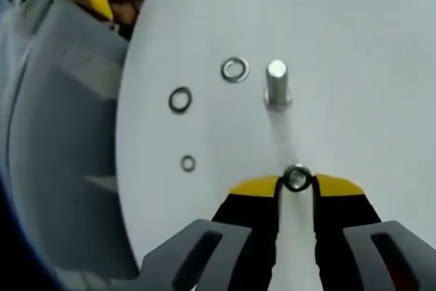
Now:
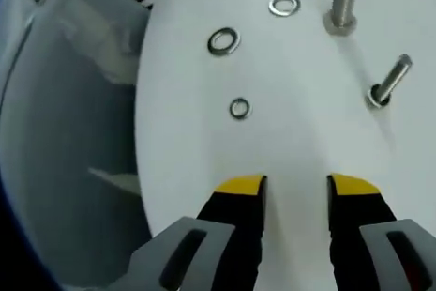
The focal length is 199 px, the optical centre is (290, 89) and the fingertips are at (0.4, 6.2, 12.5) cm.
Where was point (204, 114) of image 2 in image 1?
[164, 162]
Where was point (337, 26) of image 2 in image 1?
[272, 105]
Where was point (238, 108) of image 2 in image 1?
[187, 163]
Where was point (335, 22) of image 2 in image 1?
[270, 102]
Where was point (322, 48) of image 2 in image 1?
[259, 119]
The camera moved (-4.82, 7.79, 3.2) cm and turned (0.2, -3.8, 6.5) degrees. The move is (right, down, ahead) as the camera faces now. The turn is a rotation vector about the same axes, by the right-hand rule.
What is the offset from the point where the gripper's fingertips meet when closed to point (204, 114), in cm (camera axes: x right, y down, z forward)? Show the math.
In image 1: (164, 162)
Lens distortion: too large to triangulate
Depth by eye ≈ 16.1 cm
Right of the camera ≈ -7.4 cm
Down from the camera ≈ 2.2 cm
From the fingertips = (right, down, depth) − fingertips = (-7.4, 2.2, 16.1) − (0.4, 6.2, 12.5) = (-7.8, -4.0, 3.6) cm
Is that point where the fingertips would close? no
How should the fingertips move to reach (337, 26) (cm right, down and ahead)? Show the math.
In image 1: (272, 105)
Lens distortion: small
Corrected for the turn = (272, 105) rotated by (-0.2, 3.8, -6.5) degrees = (287, 107)
Parallax in y = 107 − 26 = 81 px
Pixels from centre = 107 − 89 = 18 px
Depth = (focal length × move down − pixels from centre × move ahead) ÷ parallax = (199 × 7.79 − 18 × 3.2) ÷ 81 = (1550.21 − 57.6) ÷ 81 = 1492.61 ÷ 81 = 18.4 cm
Right of the camera ≈ 4.5 cm
Down from the camera ≈ -6.1 cm
From the fingertips = (right, down, depth) − fingertips = (4.5, -6.1, 18.4) − (0.4, 6.2, 12.5) = (4.1, -12.3, 5.9) cm
Is that point where the fingertips would close? no
